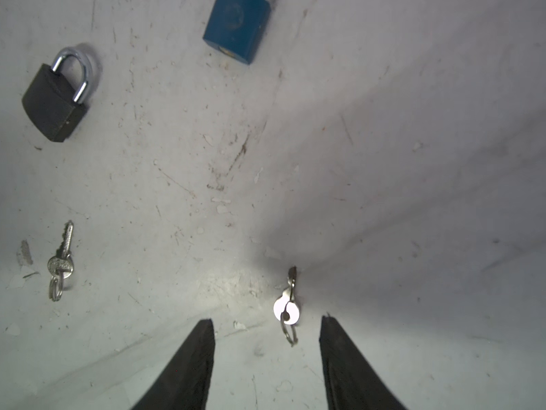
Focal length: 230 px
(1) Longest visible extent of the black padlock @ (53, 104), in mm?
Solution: 51 millimeters
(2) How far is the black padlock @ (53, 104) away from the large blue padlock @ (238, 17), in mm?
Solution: 117 millimeters
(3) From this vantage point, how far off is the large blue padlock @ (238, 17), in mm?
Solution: 103 millimeters
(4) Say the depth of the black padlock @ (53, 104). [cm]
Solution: 13.3 centimeters
